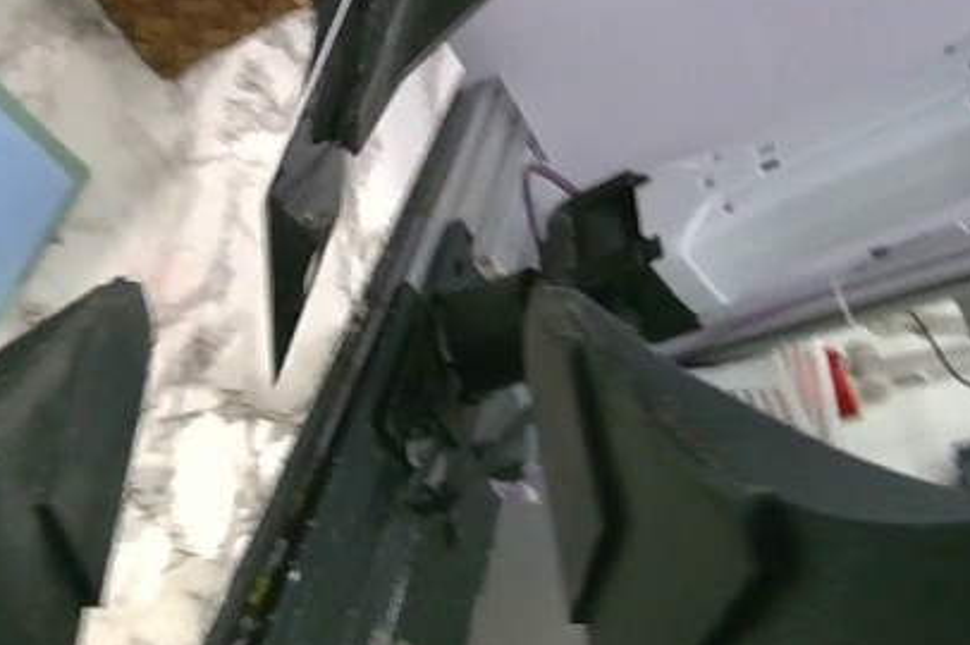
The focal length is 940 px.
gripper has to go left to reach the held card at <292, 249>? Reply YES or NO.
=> YES
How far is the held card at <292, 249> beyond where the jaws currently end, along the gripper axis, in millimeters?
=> Roughly 45 mm
